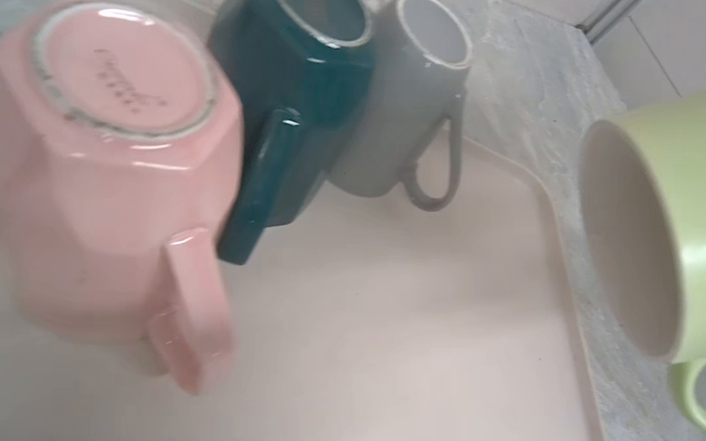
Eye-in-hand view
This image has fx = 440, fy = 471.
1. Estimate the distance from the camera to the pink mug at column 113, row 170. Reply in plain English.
That's 11.9 cm.
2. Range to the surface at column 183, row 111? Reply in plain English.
About 13.4 cm from the camera.
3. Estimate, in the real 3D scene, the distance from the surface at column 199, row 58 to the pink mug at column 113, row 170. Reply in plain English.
Estimated: 4.6 cm.
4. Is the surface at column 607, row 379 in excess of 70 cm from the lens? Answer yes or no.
No.
